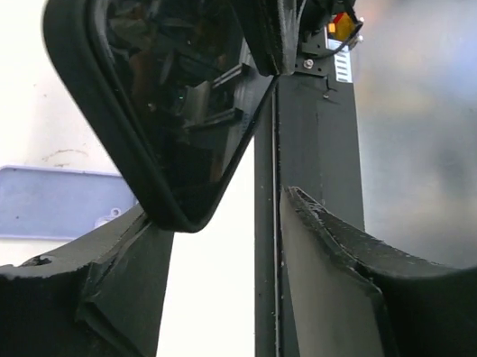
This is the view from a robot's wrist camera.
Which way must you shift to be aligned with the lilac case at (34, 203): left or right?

Left.

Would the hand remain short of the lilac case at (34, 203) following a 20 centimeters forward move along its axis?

No.

